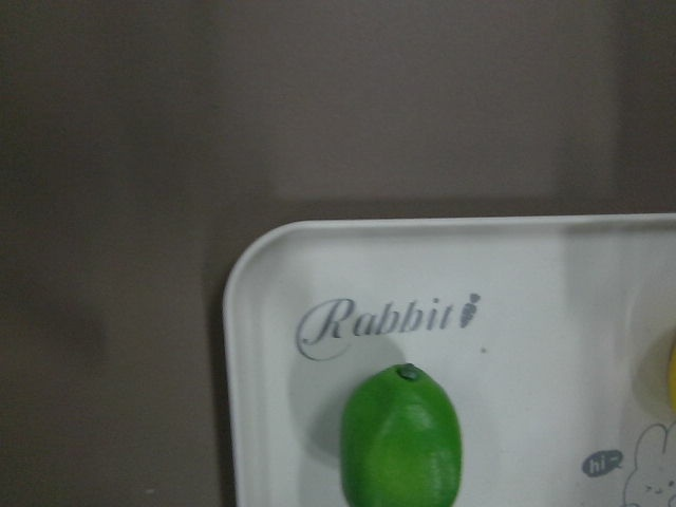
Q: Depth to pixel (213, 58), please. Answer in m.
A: 0.182 meters
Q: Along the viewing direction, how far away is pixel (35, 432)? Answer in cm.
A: 19.3 centimeters
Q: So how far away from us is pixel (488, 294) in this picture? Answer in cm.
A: 23.2 centimeters
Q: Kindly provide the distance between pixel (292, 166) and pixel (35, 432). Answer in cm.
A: 14.6 centimeters
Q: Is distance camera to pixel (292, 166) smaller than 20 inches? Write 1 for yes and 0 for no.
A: 1
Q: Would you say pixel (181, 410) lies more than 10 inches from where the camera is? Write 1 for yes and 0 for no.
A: 0
